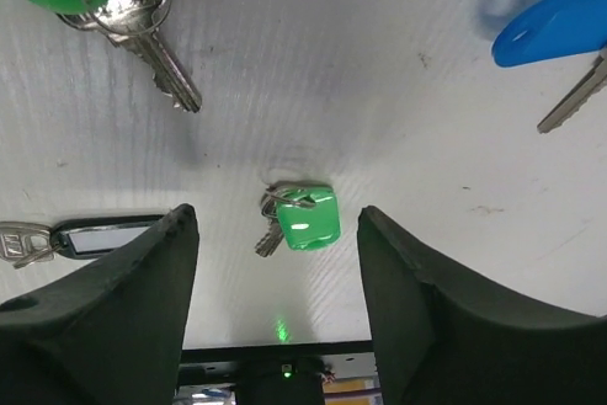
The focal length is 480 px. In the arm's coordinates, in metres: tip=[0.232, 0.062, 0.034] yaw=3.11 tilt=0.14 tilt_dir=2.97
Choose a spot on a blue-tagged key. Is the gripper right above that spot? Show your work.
Blue-tagged key: at (578, 22)
Spot straight below the gripper: (271, 170)
Gap right in the picture ~ 0.073 m
Gap up in the picture ~ 0.058 m
Picture right, in the arm's axes = (cos(yaw), sin(yaw)) = (cos(3.11), sin(3.11)) = (-1.000, 0.032)
Picture up, in the arm's axes = (-sin(yaw), cos(yaw)) = (-0.032, -1.000)
Move = gap right * picture right + gap up * picture up = 0.073 * (-1.000, 0.032) + 0.058 * (-0.032, -1.000) = (-0.075, -0.056) m
New position = tip + move = (0.232, 0.062) + (-0.075, -0.056) = (0.157, 0.006) m
Length of the move = sqrt((-0.075)**2 + (-0.056)**2) = 0.094 m
Lined up (within 0.02 m)? 0.094 >= 0.02, so no
